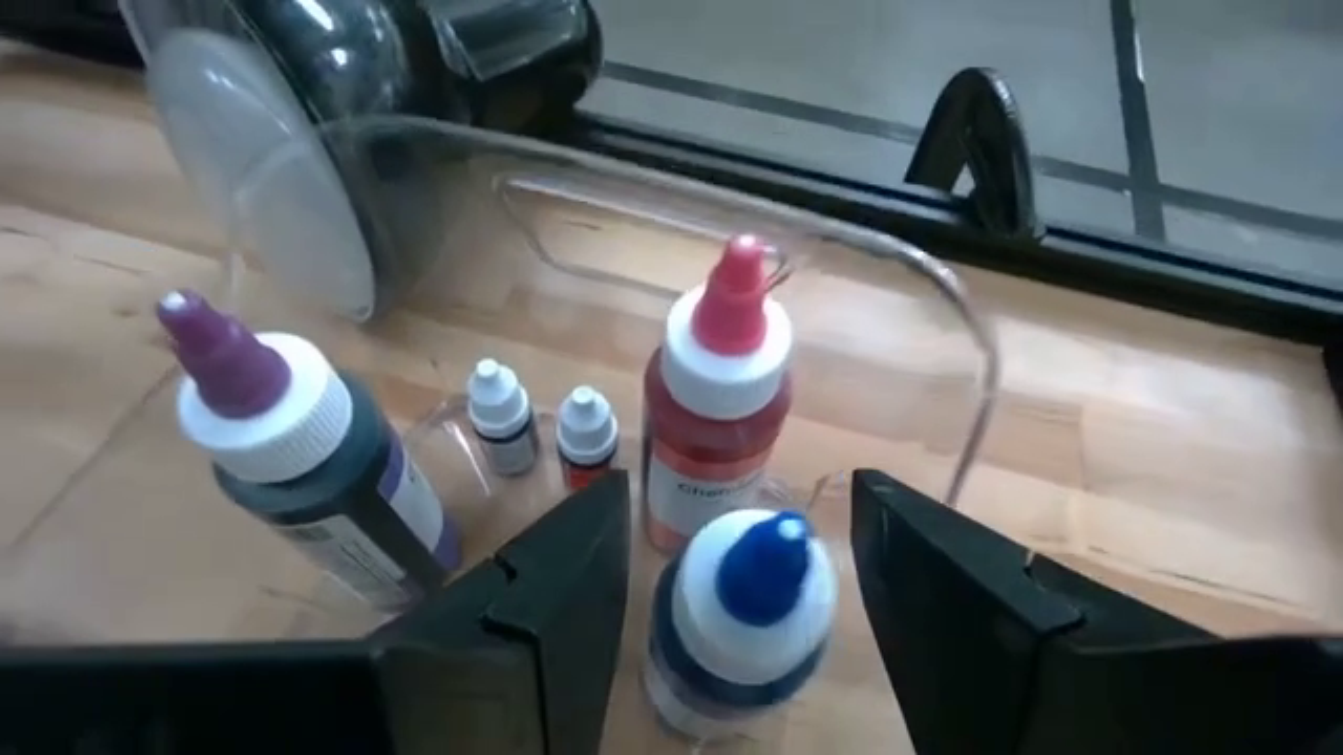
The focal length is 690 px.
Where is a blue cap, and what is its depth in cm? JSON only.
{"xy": [739, 588], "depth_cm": 11.0}
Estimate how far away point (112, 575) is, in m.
0.209
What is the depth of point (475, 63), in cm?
25.1
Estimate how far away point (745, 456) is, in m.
0.160
